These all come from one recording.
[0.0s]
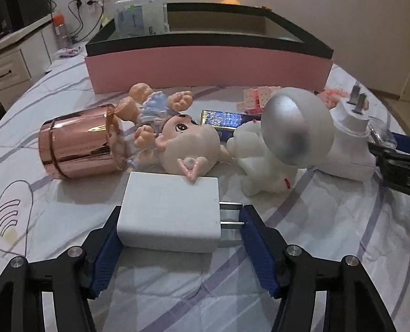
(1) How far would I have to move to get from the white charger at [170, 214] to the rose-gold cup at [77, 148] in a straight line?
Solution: 6.6 cm.
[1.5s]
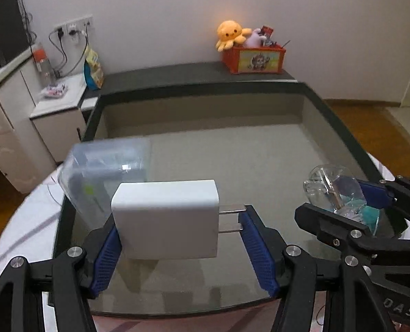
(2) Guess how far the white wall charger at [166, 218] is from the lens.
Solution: 9.3 cm.
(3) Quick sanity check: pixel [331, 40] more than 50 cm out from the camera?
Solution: Yep.
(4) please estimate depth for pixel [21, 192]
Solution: 90.6 cm.
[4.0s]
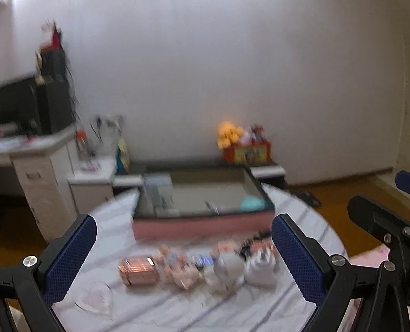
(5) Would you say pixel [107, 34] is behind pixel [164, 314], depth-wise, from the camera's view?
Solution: Yep.
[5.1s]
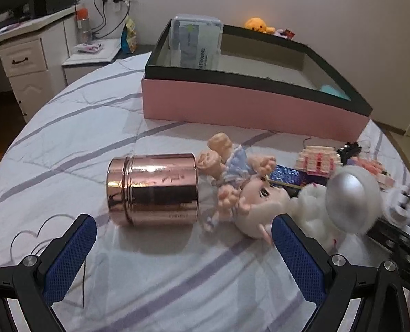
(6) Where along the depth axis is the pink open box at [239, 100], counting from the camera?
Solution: 19.0 cm.
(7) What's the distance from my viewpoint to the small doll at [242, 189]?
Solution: 12.7 cm.
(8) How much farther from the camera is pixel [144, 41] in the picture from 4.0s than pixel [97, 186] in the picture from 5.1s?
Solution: 110.4 cm.
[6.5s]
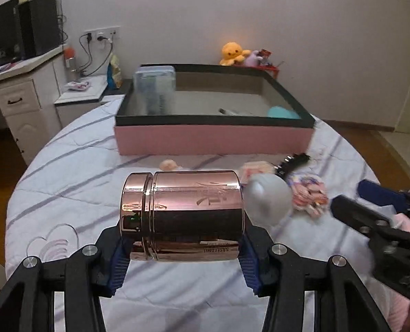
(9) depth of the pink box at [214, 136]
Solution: 26.2 cm.
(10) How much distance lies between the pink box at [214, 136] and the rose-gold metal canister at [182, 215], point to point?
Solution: 18.5 cm.
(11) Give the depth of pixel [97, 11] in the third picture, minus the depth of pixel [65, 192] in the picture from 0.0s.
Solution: 96.0 cm.
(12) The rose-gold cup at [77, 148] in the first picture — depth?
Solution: 10.5 cm.
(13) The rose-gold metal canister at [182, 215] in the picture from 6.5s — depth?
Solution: 8.8 cm.
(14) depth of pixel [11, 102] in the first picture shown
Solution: 73.7 cm.
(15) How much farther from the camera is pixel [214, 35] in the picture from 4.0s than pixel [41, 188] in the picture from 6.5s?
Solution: 111.3 cm.
